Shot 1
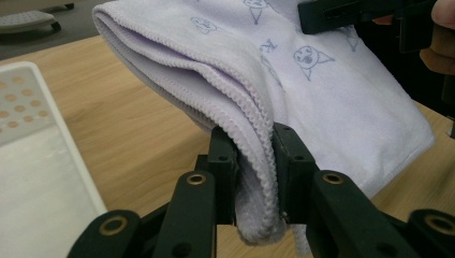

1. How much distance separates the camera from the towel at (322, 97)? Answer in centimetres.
Roughly 14.8 cm from the viewpoint.
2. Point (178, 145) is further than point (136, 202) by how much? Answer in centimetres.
Roughly 4.8 cm.
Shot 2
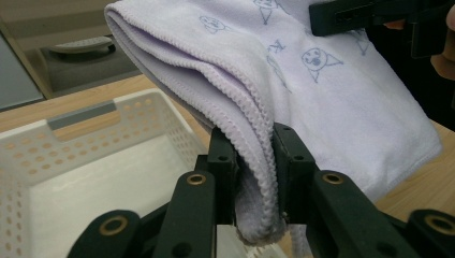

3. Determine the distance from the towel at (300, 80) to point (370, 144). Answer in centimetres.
Looks like 5.6 cm.
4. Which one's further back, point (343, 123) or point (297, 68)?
The more distant is point (297, 68).
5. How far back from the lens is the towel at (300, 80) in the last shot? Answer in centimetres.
The depth is 15.1 cm.
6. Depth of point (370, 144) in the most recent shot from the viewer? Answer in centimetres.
Roughly 13.0 cm from the viewpoint.
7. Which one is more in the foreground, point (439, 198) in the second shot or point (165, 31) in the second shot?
It looks like point (165, 31) in the second shot is nearer.
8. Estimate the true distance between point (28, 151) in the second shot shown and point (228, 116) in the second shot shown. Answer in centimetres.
Just about 31.1 cm.
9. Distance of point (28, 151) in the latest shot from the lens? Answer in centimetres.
I'd say 28.1 cm.
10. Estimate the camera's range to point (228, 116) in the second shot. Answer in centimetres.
About 9.0 cm.
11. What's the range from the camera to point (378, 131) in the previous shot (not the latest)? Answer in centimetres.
14.2 cm, roughly.
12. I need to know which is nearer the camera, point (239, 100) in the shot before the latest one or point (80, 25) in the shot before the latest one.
Should be point (239, 100) in the shot before the latest one.
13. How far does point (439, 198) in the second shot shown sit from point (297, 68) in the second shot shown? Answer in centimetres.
Approximately 31.6 cm.
